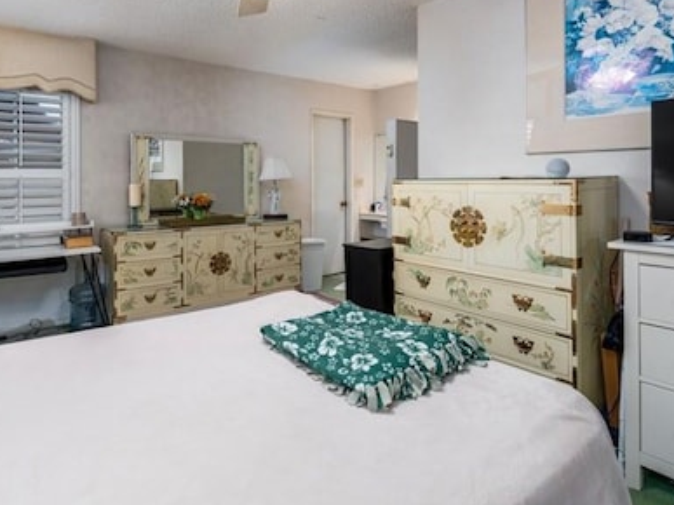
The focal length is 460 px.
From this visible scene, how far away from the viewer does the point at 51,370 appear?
4.46ft

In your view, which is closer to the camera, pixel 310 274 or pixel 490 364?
pixel 490 364

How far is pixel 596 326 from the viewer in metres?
2.30

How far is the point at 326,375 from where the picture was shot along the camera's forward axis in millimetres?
1300

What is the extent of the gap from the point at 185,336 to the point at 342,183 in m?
4.43

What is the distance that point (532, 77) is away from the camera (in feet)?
8.52

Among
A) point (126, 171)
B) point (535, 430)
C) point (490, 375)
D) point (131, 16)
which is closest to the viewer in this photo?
point (535, 430)

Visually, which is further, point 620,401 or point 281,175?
point 281,175

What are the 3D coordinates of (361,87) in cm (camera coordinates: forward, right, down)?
(572, 31, -213)

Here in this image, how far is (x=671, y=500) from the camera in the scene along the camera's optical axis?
1.93 metres

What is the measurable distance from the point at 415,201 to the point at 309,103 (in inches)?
119

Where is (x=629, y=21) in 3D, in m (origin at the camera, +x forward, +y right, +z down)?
(2.22, 1.44, -1.15)

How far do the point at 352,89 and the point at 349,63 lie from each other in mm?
1170

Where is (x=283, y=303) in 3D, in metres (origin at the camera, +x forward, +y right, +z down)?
(2.00, -0.24, 0.21)

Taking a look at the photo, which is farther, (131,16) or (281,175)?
(281,175)

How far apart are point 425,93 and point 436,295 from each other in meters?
1.44

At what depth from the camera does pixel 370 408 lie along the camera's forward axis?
116 centimetres

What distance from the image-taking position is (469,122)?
9.68 ft

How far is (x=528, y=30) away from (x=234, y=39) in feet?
7.65

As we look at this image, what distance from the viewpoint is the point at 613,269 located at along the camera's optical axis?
2.39 meters

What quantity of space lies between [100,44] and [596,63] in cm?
379

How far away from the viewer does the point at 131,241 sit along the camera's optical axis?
3.69m

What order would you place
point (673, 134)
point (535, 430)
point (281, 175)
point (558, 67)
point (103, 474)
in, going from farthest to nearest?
point (281, 175) > point (558, 67) > point (673, 134) > point (535, 430) > point (103, 474)
